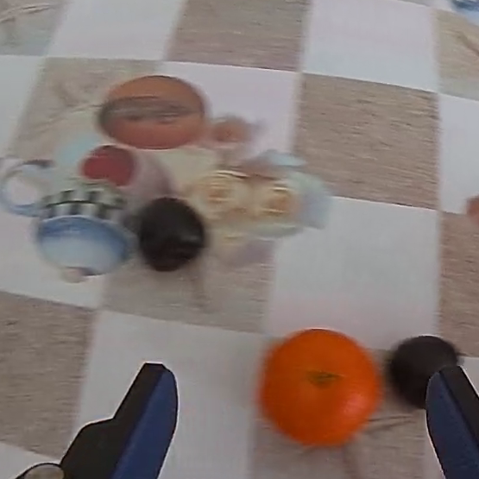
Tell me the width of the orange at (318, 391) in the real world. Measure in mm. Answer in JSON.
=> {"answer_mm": 38}
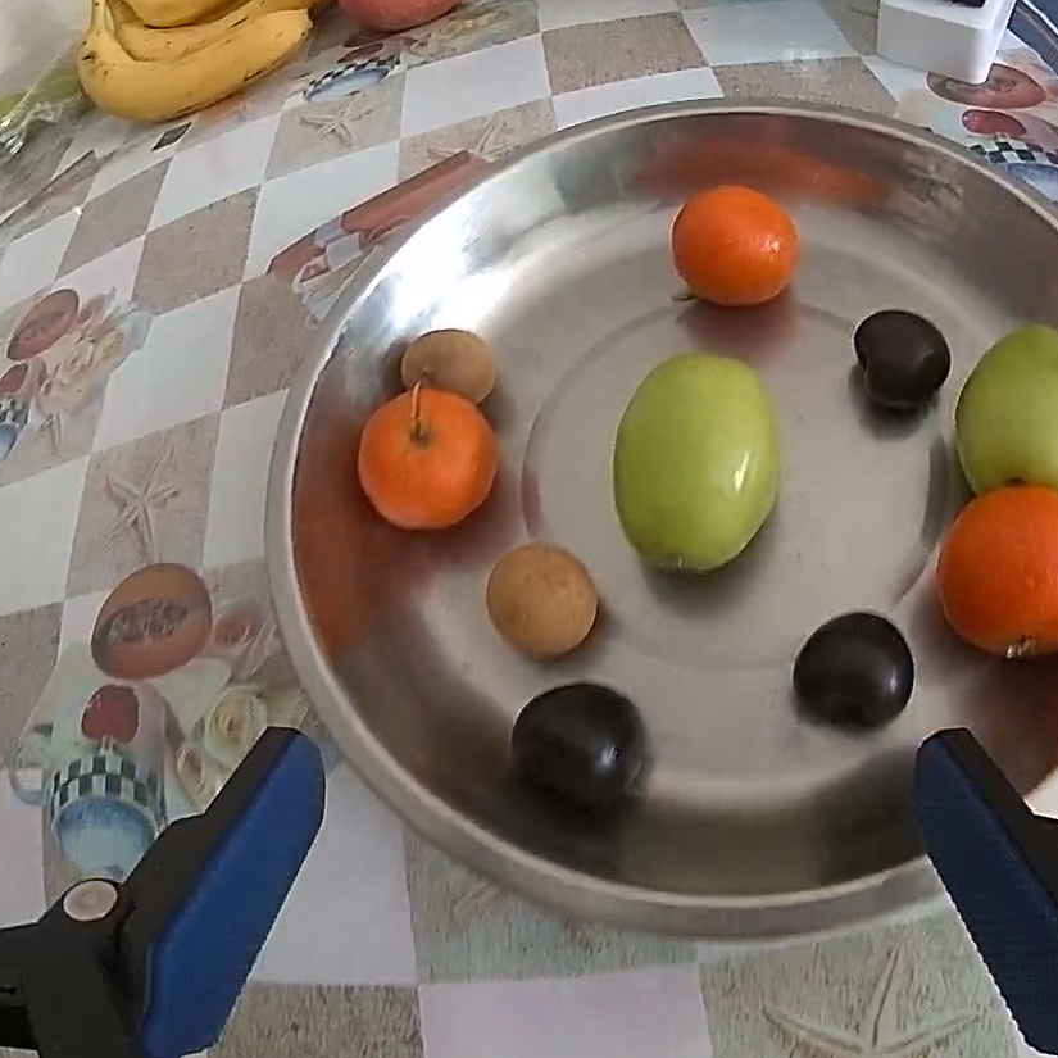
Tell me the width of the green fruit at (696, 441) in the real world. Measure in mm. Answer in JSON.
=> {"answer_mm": 36}
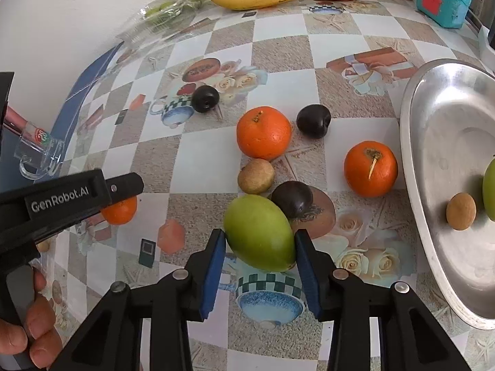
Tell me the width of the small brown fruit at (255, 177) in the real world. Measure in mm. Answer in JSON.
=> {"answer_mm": 26}
